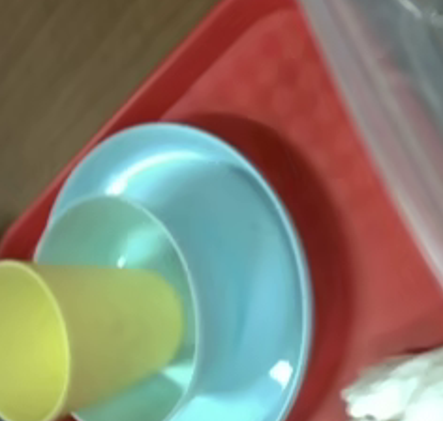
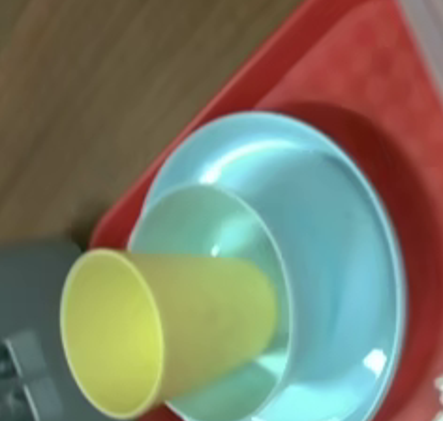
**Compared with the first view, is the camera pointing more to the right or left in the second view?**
left

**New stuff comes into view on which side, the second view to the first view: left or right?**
right

